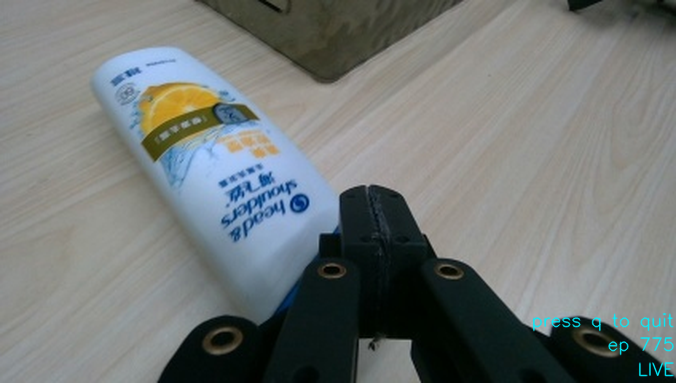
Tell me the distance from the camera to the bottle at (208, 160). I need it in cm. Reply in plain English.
That's 13.3 cm.

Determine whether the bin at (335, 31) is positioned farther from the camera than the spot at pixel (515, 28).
no

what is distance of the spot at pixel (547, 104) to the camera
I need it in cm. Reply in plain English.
It's 23.7 cm away.

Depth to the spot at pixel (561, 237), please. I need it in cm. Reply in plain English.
Around 17.7 cm.

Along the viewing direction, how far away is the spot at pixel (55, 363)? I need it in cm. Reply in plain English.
The camera is 12.3 cm from the spot at pixel (55, 363).

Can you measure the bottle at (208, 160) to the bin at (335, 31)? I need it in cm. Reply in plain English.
The distance is about 11.1 cm.

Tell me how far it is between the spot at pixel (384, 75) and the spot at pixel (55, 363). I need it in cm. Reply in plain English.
Approximately 22.4 cm.

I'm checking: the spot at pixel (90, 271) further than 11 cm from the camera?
yes

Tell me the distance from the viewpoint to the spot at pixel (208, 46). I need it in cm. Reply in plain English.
About 23.3 cm.

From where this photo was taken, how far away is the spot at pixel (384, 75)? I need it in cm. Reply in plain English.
The depth is 23.5 cm.

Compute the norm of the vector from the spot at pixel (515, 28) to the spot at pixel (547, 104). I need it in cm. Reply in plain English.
Roughly 9.7 cm.

